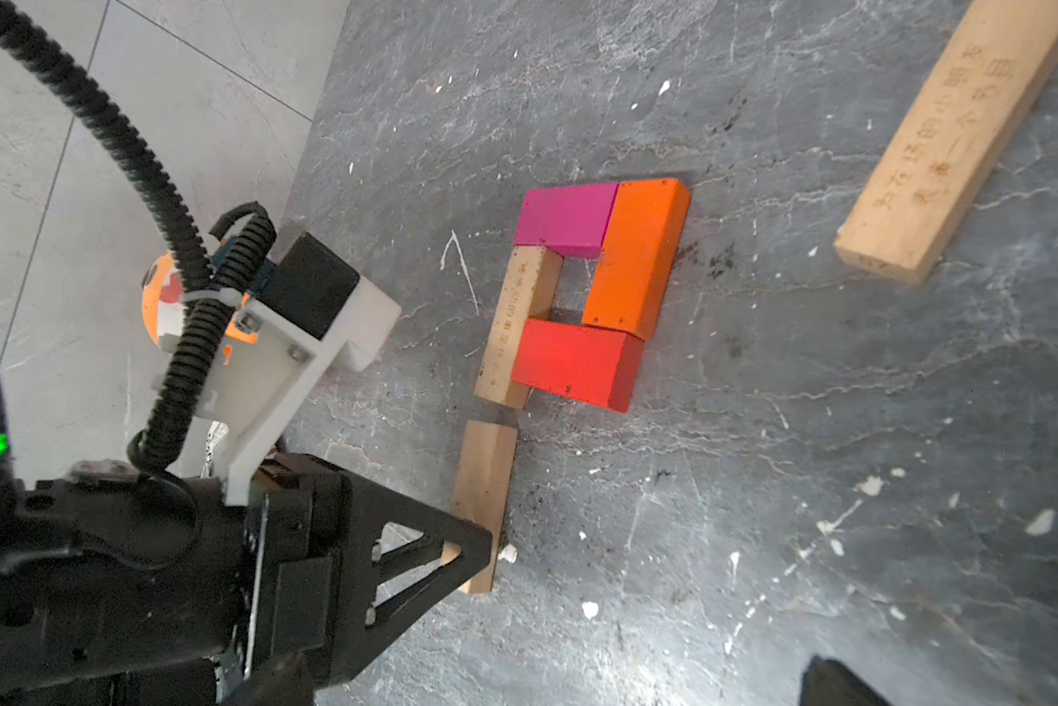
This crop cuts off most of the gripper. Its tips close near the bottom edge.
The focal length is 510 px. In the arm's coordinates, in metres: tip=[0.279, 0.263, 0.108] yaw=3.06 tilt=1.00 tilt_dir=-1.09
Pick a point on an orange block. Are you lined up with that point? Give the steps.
Orange block: at (646, 217)
Where the gripper would land if lowered straight down: (756, 636)
Error right in the picture ≈ -0.020 m
Error up in the picture ≈ 0.148 m
Picture right, in the arm's axes = (cos(yaw), sin(yaw)) = (cos(3.06), sin(3.06)) = (-0.997, 0.082)
Picture up, in the arm's axes = (-sin(yaw), cos(yaw)) = (-0.082, -0.997)
Move = error right × picture right + error up × picture up = -0.020 × (-0.997, 0.082) + 0.148 × (-0.082, -0.997) = (0.008, -0.149) m
New position = tip + move = (0.279, 0.263) + (0.008, -0.149) = (0.287, 0.114) m
Length of the move = √(0.008² + (-0.149)²) = 0.149 m
Lined up (within 0.02 m)? 0.149 ≥ 0.02, so no
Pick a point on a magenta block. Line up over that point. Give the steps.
Magenta block: at (566, 214)
Where the gripper would land if lowered straight down: (756, 636)
Error right in the picture ≈ -0.061 m
Error up in the picture ≈ 0.168 m
Picture right, in the arm's axes = (cos(yaw), sin(yaw)) = (cos(3.06), sin(3.06)) = (-0.997, 0.082)
Picture up, in the arm's axes = (-sin(yaw), cos(yaw)) = (-0.082, -0.997)
Move = error right × picture right + error up × picture up = -0.061 × (-0.997, 0.082) + 0.168 × (-0.082, -0.997) = (0.047, -0.172) m
New position = tip + move = (0.279, 0.263) + (0.047, -0.172) = (0.326, 0.091) m
Length of the move = √(0.047² + (-0.172)²) = 0.178 m
Lined up already (within 0.02 m)? 0.178 ≥ 0.02, so no
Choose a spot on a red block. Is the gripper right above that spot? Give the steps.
Red block: at (581, 362)
Where the gripper would land if lowered straight down: (756, 636)
Error right in the picture ≈ -0.056 m
Error up in the picture ≈ 0.098 m
Picture right, in the arm's axes = (cos(yaw), sin(yaw)) = (cos(3.06), sin(3.06)) = (-0.997, 0.082)
Picture up, in the arm's axes = (-sin(yaw), cos(yaw)) = (-0.082, -0.997)
Move = error right × picture right + error up × picture up = -0.056 × (-0.997, 0.082) + 0.098 × (-0.082, -0.997) = (0.048, -0.102) m
New position = tip + move = (0.279, 0.263) + (0.048, -0.102) = (0.327, 0.161) m
Length of the move = √(0.048² + (-0.102)²) = 0.113 m
Lined up (within 0.02 m)? 0.113 ≥ 0.02, so no
